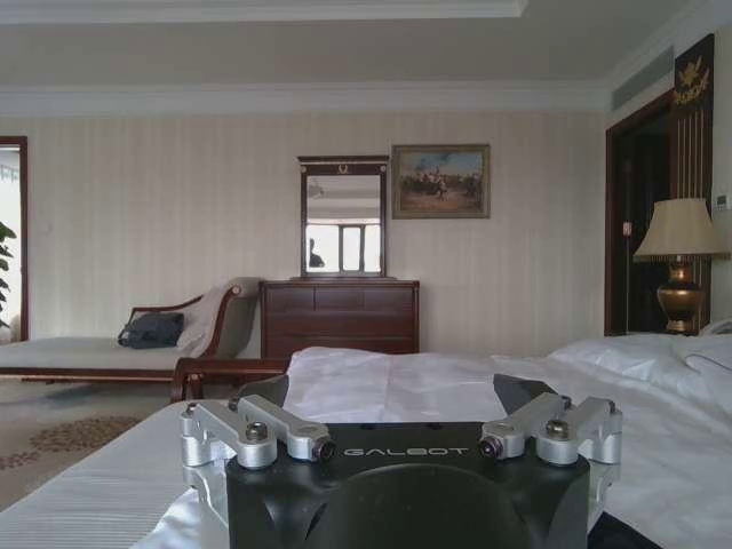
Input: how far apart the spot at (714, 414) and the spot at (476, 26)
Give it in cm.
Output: 266.9 cm.
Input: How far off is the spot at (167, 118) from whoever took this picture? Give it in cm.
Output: 374.2 cm.
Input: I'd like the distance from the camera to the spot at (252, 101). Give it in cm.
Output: 372.7 cm.
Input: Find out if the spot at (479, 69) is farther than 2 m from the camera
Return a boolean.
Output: True
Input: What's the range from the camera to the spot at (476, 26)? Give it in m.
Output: 2.836 m.
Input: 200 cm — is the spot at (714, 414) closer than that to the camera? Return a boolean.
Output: True
